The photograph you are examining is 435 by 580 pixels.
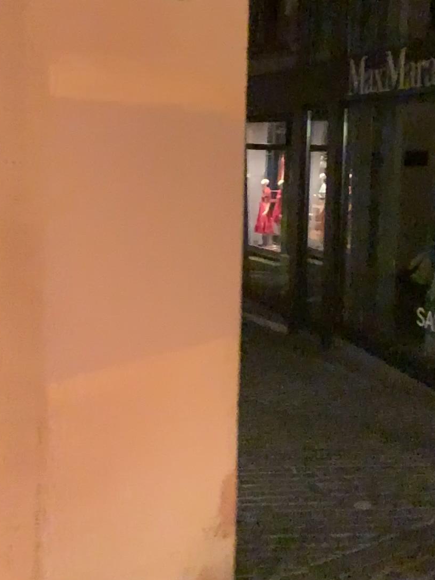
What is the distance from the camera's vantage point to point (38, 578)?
244 cm

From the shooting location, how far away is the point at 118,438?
2.59m

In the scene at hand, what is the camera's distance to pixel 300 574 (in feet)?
11.8

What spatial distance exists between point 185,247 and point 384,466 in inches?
102

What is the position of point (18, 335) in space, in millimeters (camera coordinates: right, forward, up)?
(-520, 2280, -116)

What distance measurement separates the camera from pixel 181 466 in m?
2.93

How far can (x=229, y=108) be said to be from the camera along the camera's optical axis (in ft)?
9.51

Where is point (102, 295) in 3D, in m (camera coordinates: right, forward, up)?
(-0.33, 2.47, -0.01)

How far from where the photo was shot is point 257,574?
11.8 feet

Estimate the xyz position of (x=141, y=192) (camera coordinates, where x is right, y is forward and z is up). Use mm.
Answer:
(-229, 2560, 296)

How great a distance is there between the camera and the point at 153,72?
252 cm

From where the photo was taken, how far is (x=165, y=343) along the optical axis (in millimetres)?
2752

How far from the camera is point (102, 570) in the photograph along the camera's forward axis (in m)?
2.60
